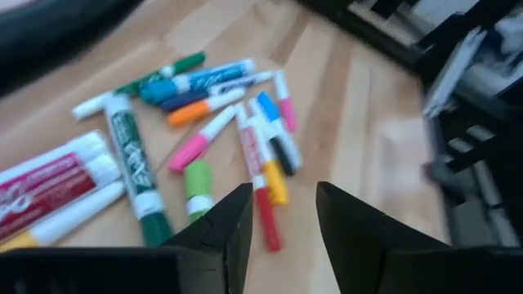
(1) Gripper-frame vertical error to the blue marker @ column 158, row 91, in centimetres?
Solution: Up by 2.7 cm.
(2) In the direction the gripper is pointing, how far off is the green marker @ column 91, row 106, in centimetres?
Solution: 9.2 cm.
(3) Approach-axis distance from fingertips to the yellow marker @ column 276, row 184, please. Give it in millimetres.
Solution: 93 mm.
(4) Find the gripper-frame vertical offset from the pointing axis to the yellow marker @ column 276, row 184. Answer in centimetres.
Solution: Down by 4.3 cm.
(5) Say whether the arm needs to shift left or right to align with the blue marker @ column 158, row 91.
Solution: Left.
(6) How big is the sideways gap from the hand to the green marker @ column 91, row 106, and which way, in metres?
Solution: Left by 0.134 m.
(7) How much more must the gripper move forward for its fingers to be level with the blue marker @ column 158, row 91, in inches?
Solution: 4.7 in.
